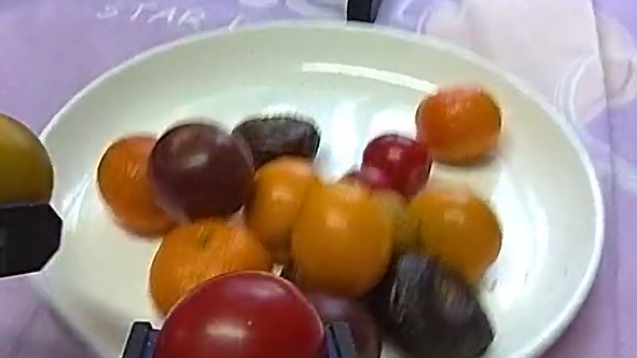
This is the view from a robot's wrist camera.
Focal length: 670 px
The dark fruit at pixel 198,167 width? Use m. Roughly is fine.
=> 0.04 metres
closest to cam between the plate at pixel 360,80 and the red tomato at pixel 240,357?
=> the red tomato
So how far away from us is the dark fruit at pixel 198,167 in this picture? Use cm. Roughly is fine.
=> 24 centimetres
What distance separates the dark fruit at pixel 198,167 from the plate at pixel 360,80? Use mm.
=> 153 millimetres
